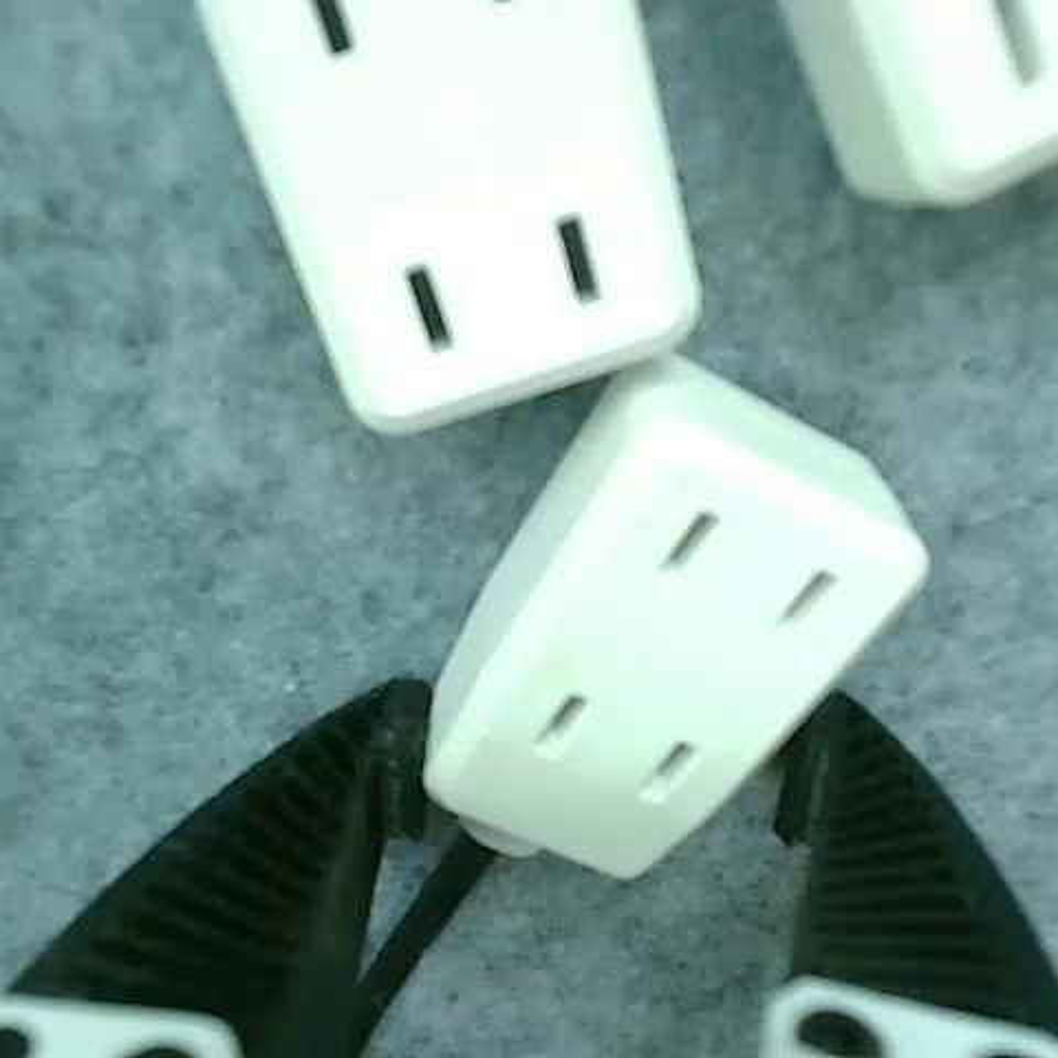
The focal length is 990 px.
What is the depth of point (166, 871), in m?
0.089
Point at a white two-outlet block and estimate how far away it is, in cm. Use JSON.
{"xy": [463, 155], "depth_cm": 7.3}
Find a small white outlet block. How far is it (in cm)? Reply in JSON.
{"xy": [948, 98], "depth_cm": 7.1}
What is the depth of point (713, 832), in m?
0.124
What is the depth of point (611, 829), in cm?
10.3
